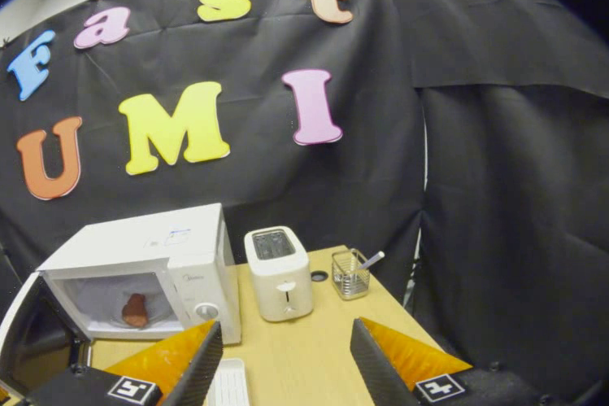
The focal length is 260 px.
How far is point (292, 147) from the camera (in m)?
0.833
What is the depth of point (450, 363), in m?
0.074
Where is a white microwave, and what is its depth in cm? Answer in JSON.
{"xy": [176, 250], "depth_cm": 42.0}
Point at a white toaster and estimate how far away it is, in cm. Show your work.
Pixel: (281, 272)
Edge pixels: (251, 279), (309, 267)
Span in pixels = √((309 - 251)² + (279 - 267)²) = 59 px
Real span ≈ 11.9 cm
Distance from the camera = focal length · real span / span in pixels = 260 · 11.9 / 59 = 52.4 cm
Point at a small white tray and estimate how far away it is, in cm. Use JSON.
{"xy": [228, 390], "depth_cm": 36.2}
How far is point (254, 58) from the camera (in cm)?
71.7
